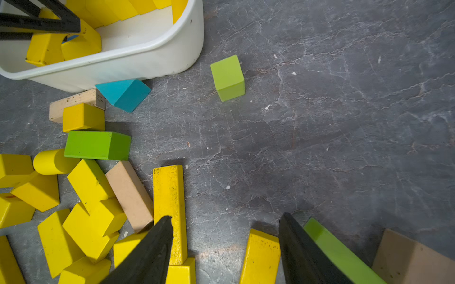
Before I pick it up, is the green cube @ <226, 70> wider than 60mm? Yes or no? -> No.
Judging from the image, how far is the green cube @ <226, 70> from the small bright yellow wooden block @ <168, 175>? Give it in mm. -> ~122mm.
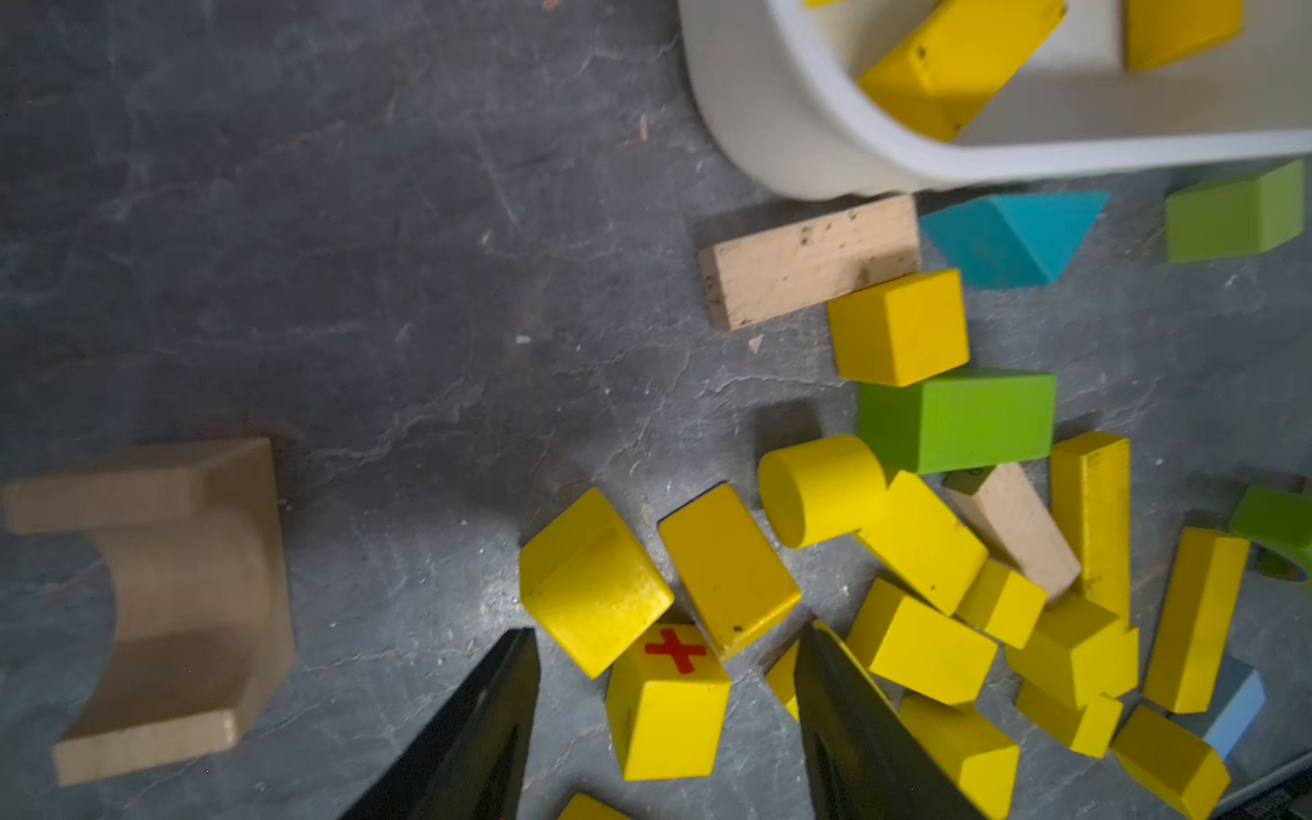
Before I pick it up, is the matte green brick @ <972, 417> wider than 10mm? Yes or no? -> Yes.
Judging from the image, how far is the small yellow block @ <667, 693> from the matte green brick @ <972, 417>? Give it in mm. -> ~125mm.
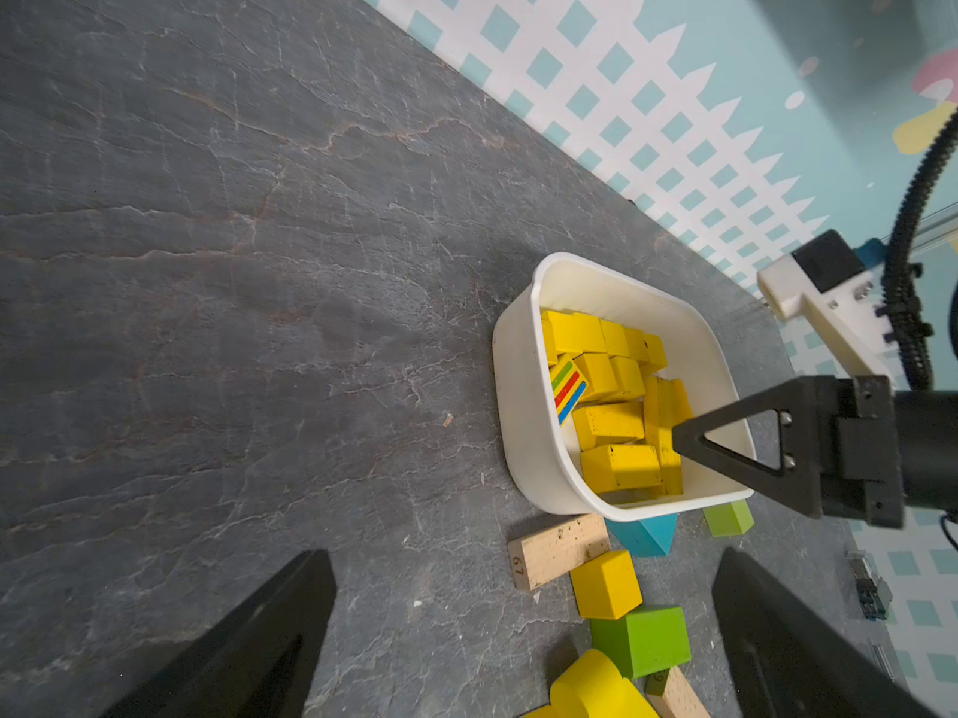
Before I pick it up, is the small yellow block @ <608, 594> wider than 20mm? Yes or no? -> Yes.
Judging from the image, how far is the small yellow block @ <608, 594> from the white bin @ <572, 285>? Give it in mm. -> ~192mm.
